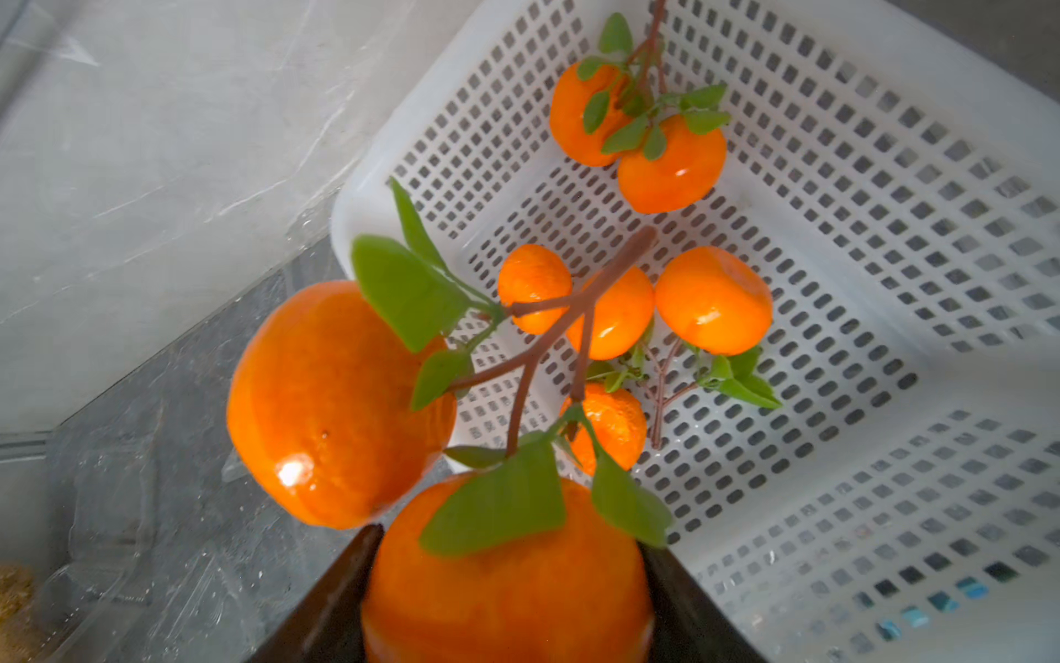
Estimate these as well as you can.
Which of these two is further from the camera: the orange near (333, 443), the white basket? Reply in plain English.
That's the white basket.
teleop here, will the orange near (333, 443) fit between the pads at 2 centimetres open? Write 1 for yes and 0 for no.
0
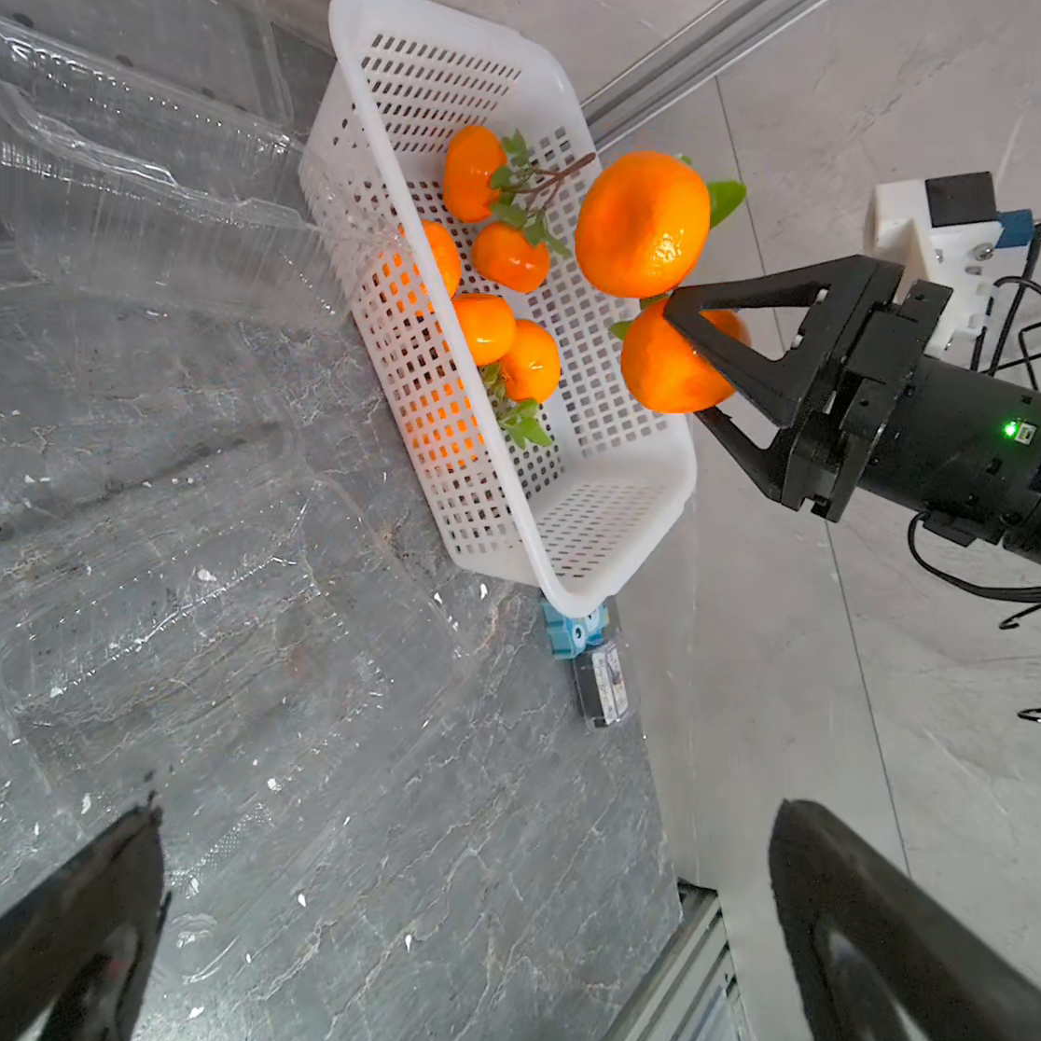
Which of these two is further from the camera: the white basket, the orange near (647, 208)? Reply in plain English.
That's the white basket.
